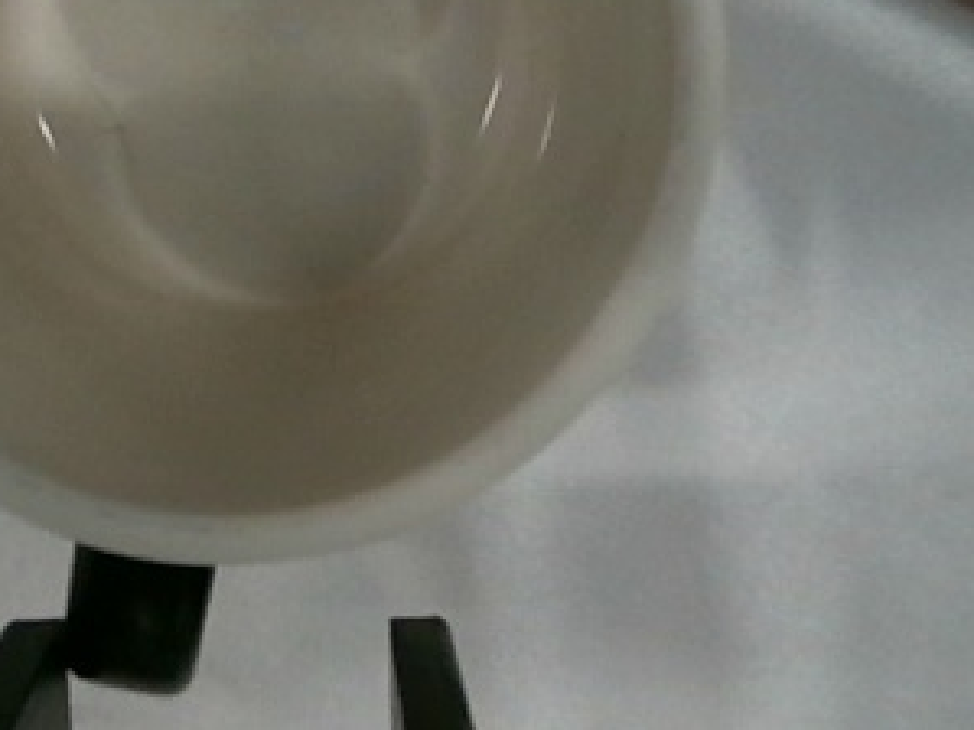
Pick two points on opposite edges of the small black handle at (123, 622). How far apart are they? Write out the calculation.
Real size ≈ 1.6 cm
Edge pixels: (67, 613), (199, 634)
Size in the image = √((199 - 67)² + (634 - 613)²) = 134 px
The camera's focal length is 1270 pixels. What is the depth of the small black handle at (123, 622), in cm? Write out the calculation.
Depth = focal length · real size / size in the image = 1270 · 1.6 / 134 = 15.2 cm
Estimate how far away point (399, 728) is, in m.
0.135
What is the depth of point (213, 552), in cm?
12.6
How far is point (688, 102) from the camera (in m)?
0.142
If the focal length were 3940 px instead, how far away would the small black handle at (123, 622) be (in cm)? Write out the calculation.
Depth = focal length · real size / size in the image = 3940 · 1.6 / 134 = 47.0 cm
